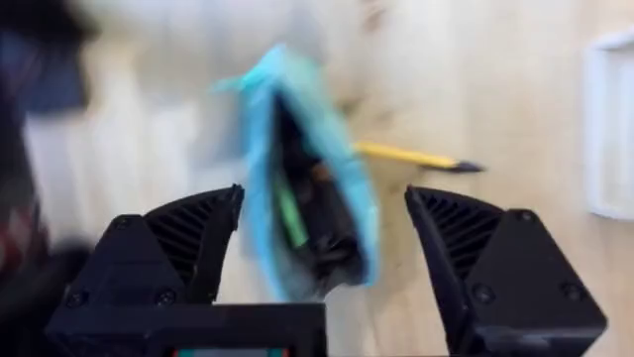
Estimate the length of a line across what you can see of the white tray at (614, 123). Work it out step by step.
True span ≈ 18.7 cm
Edges: (608, 36), (608, 217)
Span in pixels = 217 − 36 = 181 px
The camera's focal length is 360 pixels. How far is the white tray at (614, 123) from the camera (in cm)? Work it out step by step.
Distance from the camera = focal length × true span ÷ span in pixels = 360 × 18.7 ÷ 181 = 37.2 cm
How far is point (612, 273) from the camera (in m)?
0.395
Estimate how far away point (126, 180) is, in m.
0.382
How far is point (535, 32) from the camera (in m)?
0.372
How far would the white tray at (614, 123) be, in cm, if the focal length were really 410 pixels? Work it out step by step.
Distance from the camera = focal length × true span ÷ span in pixels = 410 × 18.7 ÷ 181 = 42.4 cm
